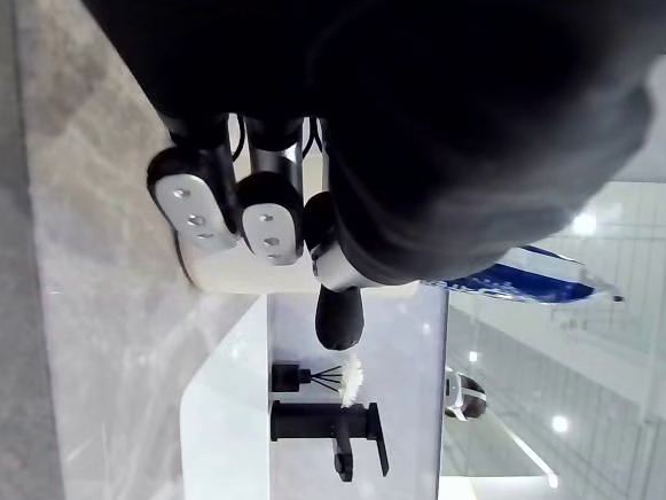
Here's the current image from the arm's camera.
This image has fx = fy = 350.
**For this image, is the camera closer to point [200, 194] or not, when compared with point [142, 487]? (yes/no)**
Yes

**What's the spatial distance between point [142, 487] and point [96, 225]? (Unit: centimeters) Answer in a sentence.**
Measured in 3D, the distance from point [142, 487] to point [96, 225] is 10.2 cm.

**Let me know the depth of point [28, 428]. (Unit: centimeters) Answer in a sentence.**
Judging by eye, point [28, 428] is 7.7 cm from the camera.

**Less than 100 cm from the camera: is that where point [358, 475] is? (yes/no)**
Yes

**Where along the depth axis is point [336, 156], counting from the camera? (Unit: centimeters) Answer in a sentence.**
Point [336, 156] has a depth from the camera of 6.8 cm.

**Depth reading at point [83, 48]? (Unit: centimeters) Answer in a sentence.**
In camera coordinates, point [83, 48] has a depth of 10.0 cm.

